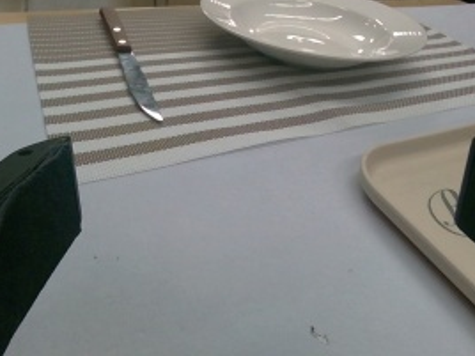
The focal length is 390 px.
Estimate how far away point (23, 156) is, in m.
0.078
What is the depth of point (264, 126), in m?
0.261
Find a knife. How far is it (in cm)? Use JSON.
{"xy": [139, 89], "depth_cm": 27.9}
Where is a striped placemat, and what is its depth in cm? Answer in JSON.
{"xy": [241, 101], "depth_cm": 28.6}
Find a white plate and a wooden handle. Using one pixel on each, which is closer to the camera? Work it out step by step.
White plate: pixel (319, 27), depth ≈ 41.3 cm
Wooden handle: pixel (112, 23), depth ≈ 36.0 cm
Depths: 36.0 < 41.3
Closer: wooden handle
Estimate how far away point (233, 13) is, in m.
0.379
